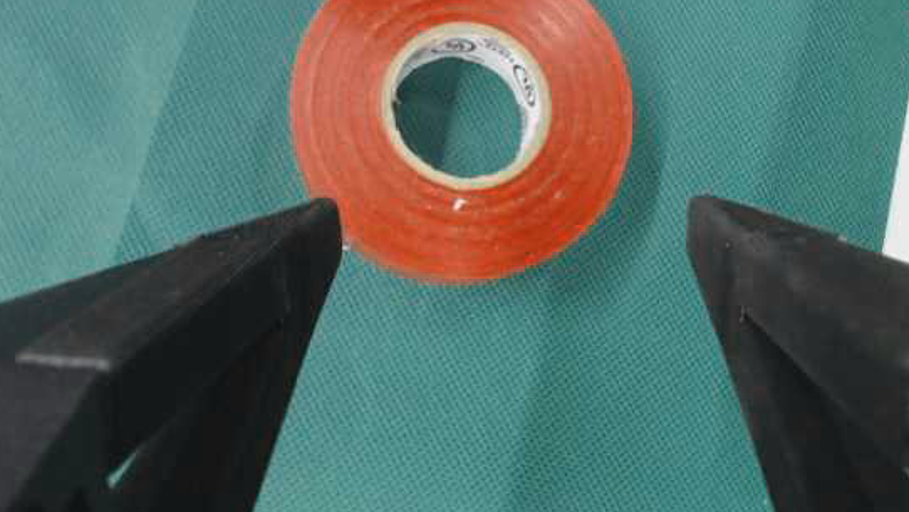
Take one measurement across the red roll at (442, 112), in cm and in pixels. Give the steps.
Real size ≈ 7.3 cm
Edge pixels: (292, 112), (631, 112)
Size in the image = 631 - 292 = 339 px
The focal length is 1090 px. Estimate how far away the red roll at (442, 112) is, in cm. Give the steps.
Depth = focal length · real size / size in the image = 1090 · 7.3 / 339 = 23.5 cm
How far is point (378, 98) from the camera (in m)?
0.23
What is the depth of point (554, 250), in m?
0.23
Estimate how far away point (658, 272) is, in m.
0.25
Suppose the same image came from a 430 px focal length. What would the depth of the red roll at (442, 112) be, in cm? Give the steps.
Depth = focal length · real size / size in the image = 430 · 7.3 / 339 = 9.3 cm
